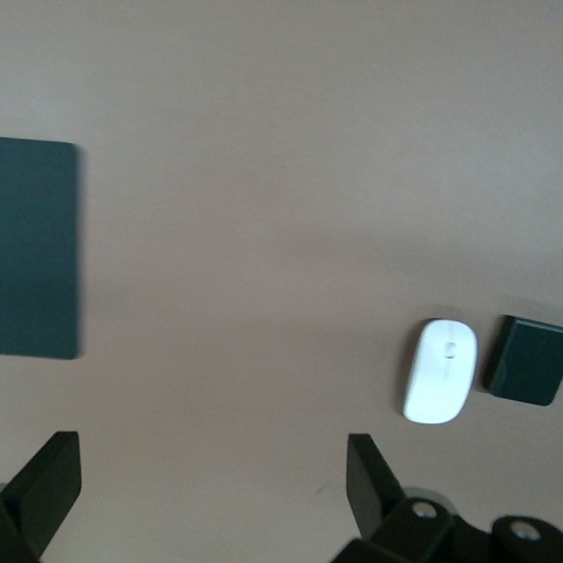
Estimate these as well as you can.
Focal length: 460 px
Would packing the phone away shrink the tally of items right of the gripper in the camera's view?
yes
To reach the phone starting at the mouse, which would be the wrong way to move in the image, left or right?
left
